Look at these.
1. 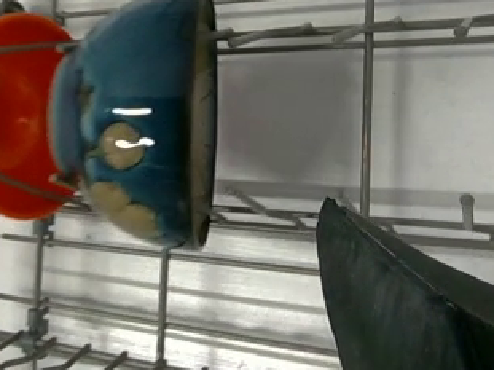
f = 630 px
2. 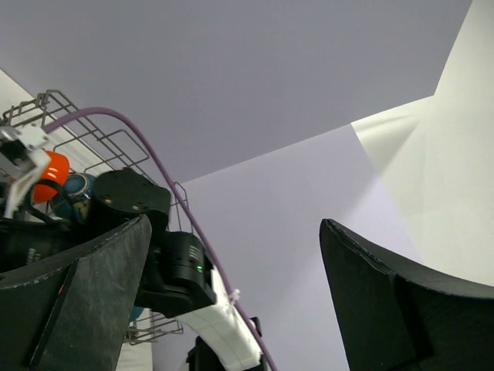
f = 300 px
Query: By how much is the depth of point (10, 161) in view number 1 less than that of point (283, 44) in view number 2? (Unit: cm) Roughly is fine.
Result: 49
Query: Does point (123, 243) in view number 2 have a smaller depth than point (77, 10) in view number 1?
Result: Yes
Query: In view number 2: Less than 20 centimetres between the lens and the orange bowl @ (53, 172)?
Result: No
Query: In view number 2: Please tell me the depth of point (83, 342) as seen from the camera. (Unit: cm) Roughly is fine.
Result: 9
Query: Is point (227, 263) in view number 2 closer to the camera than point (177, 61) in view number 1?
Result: No
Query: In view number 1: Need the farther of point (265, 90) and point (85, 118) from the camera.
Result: point (265, 90)
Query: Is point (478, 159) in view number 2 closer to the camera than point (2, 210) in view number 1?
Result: No
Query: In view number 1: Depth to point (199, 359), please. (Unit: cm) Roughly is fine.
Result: 39
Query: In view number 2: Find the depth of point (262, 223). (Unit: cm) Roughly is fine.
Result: 108
